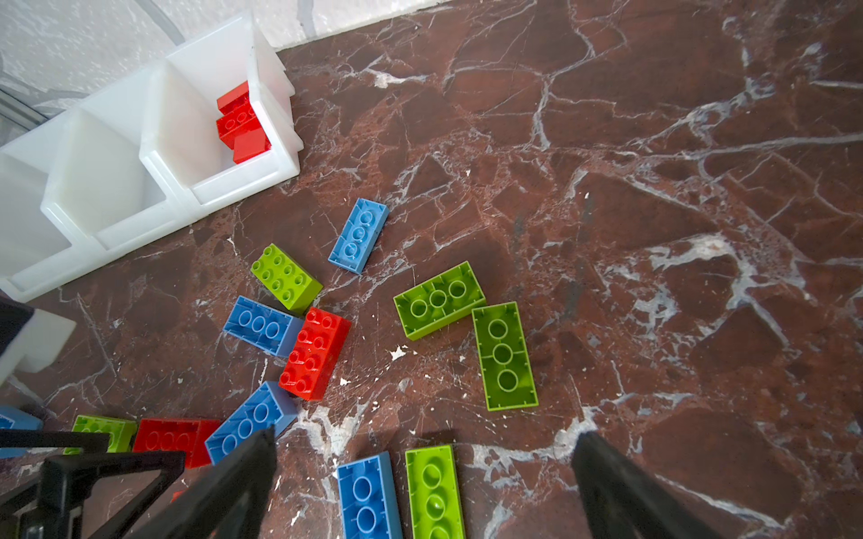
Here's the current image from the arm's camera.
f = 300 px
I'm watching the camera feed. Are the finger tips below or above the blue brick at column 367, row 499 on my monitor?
Above.

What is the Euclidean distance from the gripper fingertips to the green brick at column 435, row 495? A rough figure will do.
13cm.

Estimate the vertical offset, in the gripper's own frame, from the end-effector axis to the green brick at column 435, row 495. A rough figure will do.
Down by 12cm.

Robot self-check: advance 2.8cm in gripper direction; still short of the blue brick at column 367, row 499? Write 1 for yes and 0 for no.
1

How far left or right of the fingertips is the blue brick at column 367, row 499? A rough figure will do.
Left by 3cm.

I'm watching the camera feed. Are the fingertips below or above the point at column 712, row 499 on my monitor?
Above.

